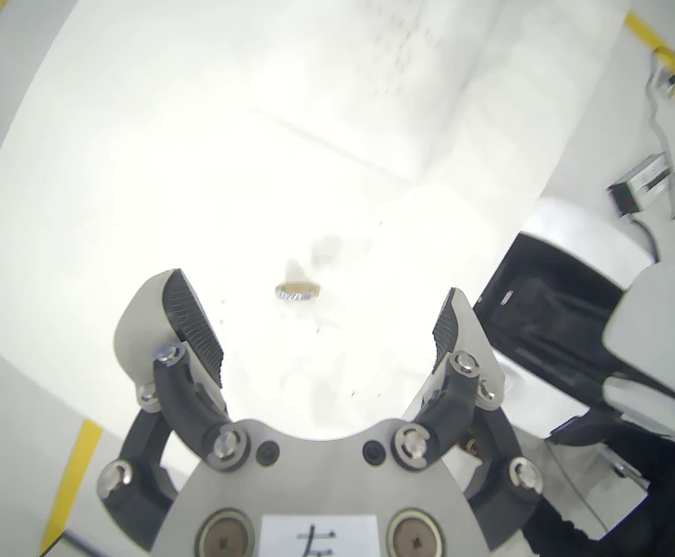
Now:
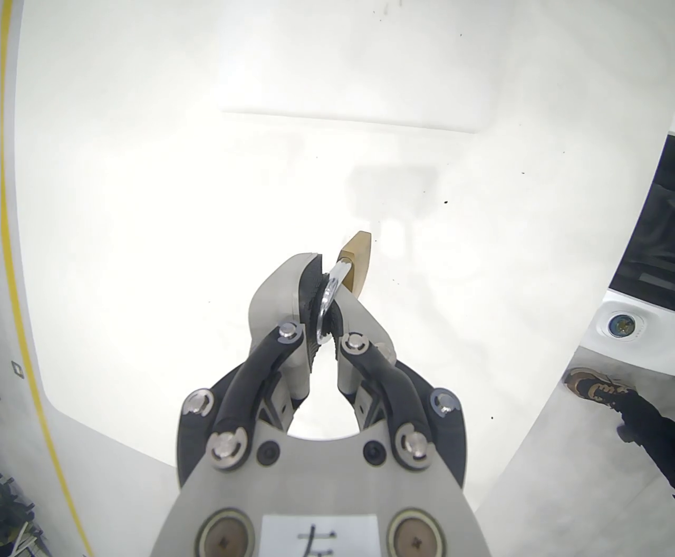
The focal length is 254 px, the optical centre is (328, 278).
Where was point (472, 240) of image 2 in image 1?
[391, 254]
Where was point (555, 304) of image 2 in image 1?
[435, 314]
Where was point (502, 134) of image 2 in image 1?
[423, 193]
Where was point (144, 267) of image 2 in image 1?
[129, 198]
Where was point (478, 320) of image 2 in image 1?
[384, 314]
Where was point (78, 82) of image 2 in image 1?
[137, 38]
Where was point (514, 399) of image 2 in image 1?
[397, 384]
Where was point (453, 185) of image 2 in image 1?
[387, 214]
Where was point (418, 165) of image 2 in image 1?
[369, 195]
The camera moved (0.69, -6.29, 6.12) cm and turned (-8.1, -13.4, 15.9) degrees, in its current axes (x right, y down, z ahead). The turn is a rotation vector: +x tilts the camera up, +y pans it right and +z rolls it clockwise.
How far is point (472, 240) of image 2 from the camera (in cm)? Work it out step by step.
Match in image 1: (391, 254)
Lens distortion: small
With the camera's turn undone = (391, 254) rotated by (8.1, 13.4, -15.9) degrees = (446, 186)
Parallax in y = 186 − 240 = -54 px
Pixels from centre = 186 − 278 = -92 px
Depth = (focal length × move down − pixels from centre × move ahead) ÷ parallax = (254 × (-6.29) − (-92) × 6.12) ÷ (-54) = (-1597.66 − (-563.04)) ÷ (-54) = -1034.62 ÷ (-54) = 19.2 cm
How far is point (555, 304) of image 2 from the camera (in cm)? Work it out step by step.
Match in image 1: (435, 314)
Lens distortion: too large to triangulate
Depth ≈ 19.8 cm
